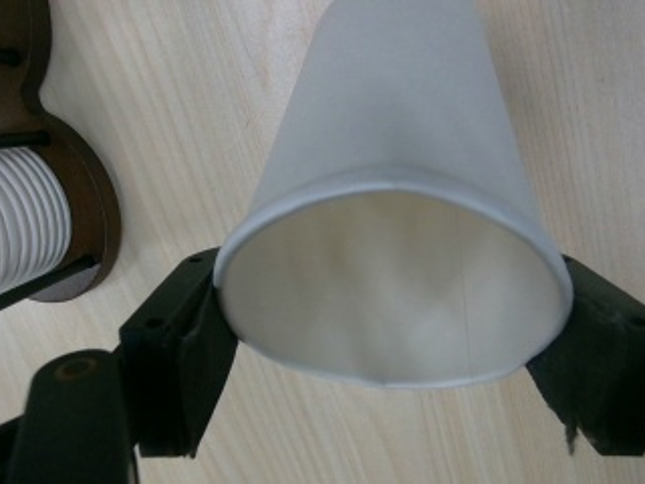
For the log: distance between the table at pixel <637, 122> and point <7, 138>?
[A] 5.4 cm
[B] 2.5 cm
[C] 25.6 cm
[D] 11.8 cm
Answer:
[C]
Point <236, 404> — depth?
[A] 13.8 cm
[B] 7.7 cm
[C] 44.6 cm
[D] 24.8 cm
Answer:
[D]
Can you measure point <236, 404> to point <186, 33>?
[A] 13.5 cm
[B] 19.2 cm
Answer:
[B]
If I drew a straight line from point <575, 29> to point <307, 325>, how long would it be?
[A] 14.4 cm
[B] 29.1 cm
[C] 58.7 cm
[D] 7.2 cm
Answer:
[A]
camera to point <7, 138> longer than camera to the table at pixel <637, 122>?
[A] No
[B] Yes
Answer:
[B]
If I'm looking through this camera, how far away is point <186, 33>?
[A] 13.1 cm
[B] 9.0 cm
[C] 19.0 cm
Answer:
[C]
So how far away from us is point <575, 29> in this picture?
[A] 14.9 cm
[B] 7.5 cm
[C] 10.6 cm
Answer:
[A]
